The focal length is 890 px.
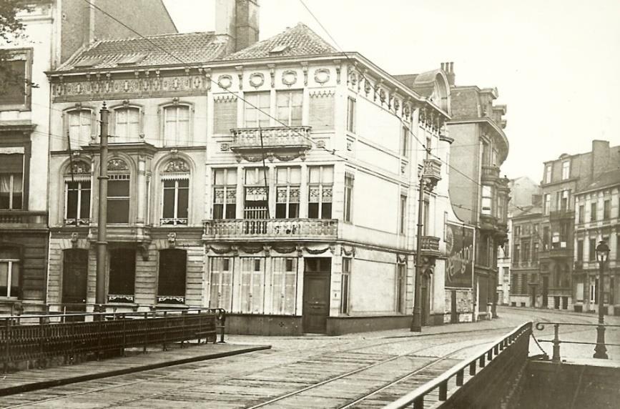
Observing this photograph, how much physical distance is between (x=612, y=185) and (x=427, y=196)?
440 inches

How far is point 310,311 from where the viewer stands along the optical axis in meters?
33.9

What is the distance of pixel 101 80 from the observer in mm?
37031

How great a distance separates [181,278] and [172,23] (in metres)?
15.4

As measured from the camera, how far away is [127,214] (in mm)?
36406

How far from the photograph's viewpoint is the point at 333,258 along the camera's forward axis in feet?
110

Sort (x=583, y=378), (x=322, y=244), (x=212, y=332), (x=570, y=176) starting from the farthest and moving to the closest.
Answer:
(x=570, y=176) > (x=322, y=244) > (x=212, y=332) > (x=583, y=378)

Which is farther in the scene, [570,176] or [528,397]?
[570,176]

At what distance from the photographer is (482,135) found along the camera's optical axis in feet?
178

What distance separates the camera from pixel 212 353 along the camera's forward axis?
21938 mm

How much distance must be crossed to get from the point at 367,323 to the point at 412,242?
631cm

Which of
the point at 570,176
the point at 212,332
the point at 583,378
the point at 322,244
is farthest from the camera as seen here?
the point at 570,176

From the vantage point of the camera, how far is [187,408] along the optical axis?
13.3 m

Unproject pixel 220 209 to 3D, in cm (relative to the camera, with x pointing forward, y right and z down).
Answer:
(3550, -356, 21)

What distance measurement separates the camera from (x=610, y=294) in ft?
165

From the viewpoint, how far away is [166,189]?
120 feet

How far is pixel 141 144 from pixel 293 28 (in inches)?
306

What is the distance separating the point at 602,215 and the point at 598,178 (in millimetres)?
5757

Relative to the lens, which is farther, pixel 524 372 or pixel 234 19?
pixel 234 19

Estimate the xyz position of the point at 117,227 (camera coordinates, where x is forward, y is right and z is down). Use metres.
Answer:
(36.16, -7.81, 0.91)

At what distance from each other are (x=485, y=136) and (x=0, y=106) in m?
29.5

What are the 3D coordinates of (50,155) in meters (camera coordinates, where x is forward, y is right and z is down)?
(37.47, -10.92, -2.06)

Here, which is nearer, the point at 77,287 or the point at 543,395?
the point at 543,395
